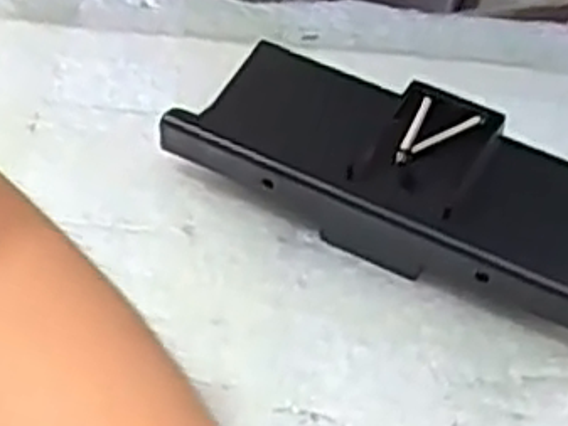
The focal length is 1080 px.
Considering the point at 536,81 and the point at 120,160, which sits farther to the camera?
the point at 536,81

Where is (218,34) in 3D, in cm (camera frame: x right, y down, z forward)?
(-2.9, -7.8, 46.9)

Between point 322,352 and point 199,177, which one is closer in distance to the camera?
point 322,352

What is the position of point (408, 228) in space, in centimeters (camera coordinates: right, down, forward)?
(4.1, 0.5, 35.3)

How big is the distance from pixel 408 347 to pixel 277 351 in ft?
0.143

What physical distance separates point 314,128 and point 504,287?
0.103 m

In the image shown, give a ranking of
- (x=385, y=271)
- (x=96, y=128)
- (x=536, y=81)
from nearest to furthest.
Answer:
(x=385, y=271) < (x=96, y=128) < (x=536, y=81)

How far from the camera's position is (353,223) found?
0.365 meters

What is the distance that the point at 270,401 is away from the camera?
32.7 cm

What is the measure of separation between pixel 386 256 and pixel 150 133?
0.354 ft

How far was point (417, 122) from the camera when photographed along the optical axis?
1.288ft

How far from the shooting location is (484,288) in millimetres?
358

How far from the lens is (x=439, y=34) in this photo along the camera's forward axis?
47.5 cm

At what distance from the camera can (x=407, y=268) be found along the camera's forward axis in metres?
0.370

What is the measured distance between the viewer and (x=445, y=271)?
36.3 cm

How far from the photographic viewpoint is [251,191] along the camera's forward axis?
1.247 feet

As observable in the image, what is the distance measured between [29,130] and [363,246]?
0.137m

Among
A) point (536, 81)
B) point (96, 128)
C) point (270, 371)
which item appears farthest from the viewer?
point (536, 81)

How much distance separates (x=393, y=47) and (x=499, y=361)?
168 mm

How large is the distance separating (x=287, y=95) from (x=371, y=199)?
0.085 meters

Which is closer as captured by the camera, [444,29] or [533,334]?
[533,334]

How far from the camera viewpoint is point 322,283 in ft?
1.204

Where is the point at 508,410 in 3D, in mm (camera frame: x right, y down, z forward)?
(70, 61, 336)
